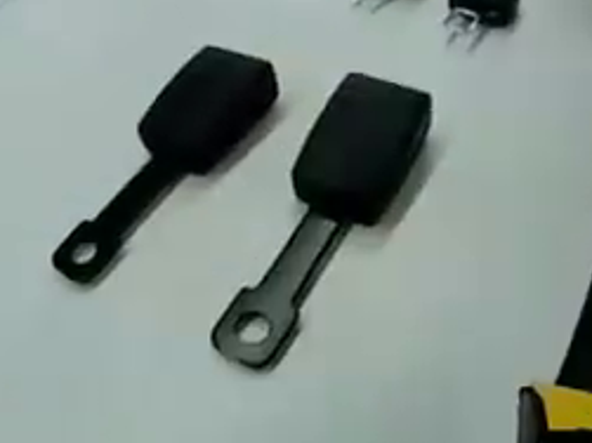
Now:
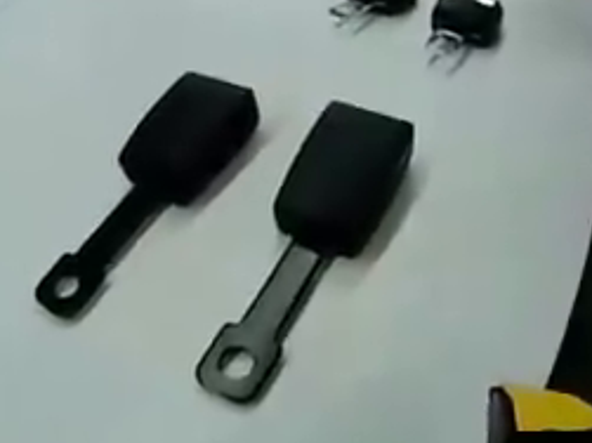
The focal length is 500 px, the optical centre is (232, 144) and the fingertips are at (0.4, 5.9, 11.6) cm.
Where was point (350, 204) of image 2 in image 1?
[368, 174]
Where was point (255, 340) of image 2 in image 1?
[272, 305]
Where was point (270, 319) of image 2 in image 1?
[287, 284]
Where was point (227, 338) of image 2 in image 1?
[244, 302]
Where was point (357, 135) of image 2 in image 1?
[374, 106]
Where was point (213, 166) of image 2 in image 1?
[231, 136]
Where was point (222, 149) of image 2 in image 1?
[241, 120]
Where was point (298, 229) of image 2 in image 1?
[316, 198]
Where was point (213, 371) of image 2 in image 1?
[229, 335]
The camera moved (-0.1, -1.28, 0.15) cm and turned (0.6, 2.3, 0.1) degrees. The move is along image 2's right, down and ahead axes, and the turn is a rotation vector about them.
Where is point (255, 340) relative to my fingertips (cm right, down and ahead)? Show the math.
In image 1: (272, 305)
Lens distortion: too large to triangulate
Estimated depth ≈ 19.3 cm
Right of the camera ≈ 0.9 cm
Down from the camera ≈ 8.0 cm
From the fingertips = (right, down, depth) - fingertips = (0.9, 8.0, 19.3) - (0.4, 5.9, 11.6) = (0.5, 2.1, 7.7) cm
If I closed now, would that point be between the fingertips? no
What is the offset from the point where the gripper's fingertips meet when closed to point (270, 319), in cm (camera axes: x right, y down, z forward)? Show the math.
In image 1: (287, 284)
Lens distortion: too large to triangulate
Estimated depth ≈ 20.0 cm
Right of the camera ≈ 1.6 cm
Down from the camera ≈ 7.3 cm
From the fingertips = (right, down, depth) - fingertips = (1.6, 7.3, 20.0) - (0.4, 5.9, 11.6) = (1.2, 1.4, 8.4) cm
If I closed now, would that point be between the fingertips? no
